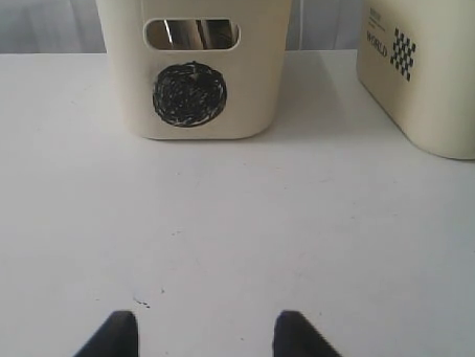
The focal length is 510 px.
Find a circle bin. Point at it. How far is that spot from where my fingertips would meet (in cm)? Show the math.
Where the fingertips would meet: pixel (206, 347), depth ≈ 12.0 cm
Circle bin: pixel (178, 94), depth ≈ 46.1 cm
Ahead = object depth - fingertip depth = 46.1 - 12.0 = 34.1 cm
Right of the fingertips ≈ -2.1 cm
Down from the fingertips ≈ -13.5 cm
Total distance = √(ahead² + right² + down²) = √(34.1² + (-2.1)² + (-13.5)²) = 36.7 cm
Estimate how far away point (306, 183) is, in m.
0.441
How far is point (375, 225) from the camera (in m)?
0.394
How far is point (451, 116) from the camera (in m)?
0.435
